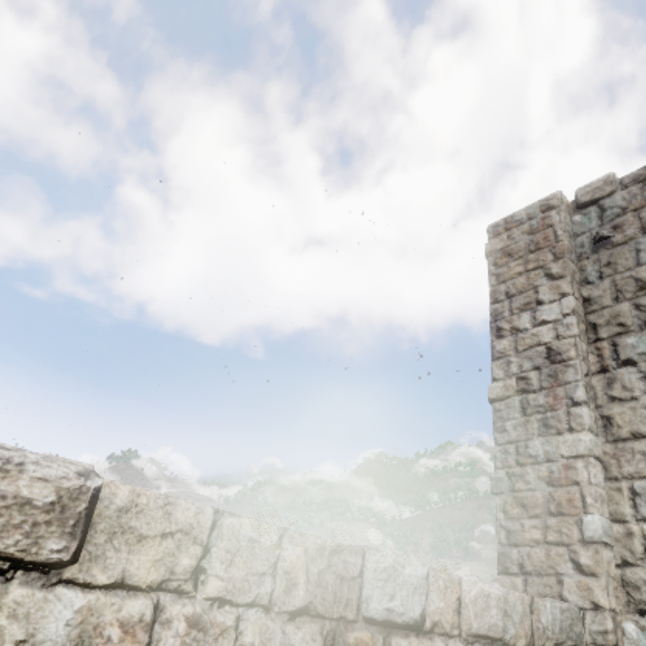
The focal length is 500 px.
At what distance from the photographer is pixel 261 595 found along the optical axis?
2.55m

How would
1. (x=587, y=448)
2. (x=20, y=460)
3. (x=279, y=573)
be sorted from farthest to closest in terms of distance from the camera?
(x=587, y=448)
(x=279, y=573)
(x=20, y=460)

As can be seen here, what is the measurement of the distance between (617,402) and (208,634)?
5672 millimetres

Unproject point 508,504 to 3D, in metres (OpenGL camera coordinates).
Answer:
(2.42, -2.37, -6.11)

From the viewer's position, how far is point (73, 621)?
1.98 metres

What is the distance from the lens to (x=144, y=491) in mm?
2348

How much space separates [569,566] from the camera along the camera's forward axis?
5.24 m

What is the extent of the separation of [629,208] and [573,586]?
525 centimetres

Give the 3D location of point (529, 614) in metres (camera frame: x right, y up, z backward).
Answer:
(1.87, -2.65, -4.17)

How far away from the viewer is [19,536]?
76.3 inches

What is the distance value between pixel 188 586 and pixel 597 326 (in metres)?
6.33

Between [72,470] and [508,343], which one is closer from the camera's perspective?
[72,470]

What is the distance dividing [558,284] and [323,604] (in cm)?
589

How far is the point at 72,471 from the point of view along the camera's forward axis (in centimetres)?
214

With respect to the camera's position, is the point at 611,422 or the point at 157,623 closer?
the point at 157,623

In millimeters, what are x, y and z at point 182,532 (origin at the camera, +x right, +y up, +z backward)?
(-689, -1041, -2395)

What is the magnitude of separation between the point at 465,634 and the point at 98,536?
9.41ft

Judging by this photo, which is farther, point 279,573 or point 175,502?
point 279,573

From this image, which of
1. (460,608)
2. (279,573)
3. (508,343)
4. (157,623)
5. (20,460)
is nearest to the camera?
(20,460)

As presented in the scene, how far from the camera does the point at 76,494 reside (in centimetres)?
212

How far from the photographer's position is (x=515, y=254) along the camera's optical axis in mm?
7916

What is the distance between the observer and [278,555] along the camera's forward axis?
8.85 feet

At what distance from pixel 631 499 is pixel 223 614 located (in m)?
5.07
